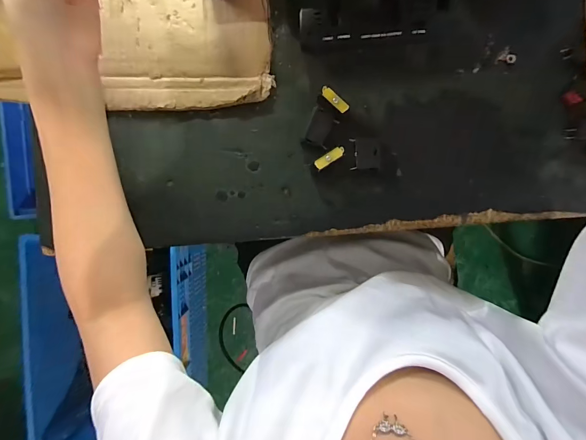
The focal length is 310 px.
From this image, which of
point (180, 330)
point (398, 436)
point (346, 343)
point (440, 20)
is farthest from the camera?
point (180, 330)

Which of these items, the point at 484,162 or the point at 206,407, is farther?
the point at 484,162

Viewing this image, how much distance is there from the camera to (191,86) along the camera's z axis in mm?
314

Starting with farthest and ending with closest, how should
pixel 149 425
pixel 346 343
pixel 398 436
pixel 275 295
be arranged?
pixel 275 295 → pixel 346 343 → pixel 149 425 → pixel 398 436

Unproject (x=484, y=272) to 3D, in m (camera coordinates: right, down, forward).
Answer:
(0.613, 0.166, 1.000)

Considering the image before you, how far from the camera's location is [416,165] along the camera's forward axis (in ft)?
1.02

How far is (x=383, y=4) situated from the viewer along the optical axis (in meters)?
0.30

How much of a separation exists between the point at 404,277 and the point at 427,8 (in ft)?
0.90

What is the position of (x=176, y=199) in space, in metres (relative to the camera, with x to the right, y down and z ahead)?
(-0.119, -0.021, 0.320)

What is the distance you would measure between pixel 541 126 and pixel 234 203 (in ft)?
1.02

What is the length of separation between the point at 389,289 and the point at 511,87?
9.10 inches

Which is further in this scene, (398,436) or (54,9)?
(54,9)

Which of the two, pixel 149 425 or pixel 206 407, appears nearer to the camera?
pixel 149 425

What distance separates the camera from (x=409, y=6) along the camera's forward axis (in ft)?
0.97

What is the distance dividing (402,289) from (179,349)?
63.5 centimetres

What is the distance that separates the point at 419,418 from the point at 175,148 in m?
0.31

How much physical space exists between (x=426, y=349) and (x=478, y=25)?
0.980 ft

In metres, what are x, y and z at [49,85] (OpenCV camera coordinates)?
(-0.181, -0.100, 0.232)

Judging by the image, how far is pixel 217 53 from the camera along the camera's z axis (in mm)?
315

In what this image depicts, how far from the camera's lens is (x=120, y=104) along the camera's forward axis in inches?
12.34

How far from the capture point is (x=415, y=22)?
292 millimetres

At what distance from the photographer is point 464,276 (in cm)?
101.1

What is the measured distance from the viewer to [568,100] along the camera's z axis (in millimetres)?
296
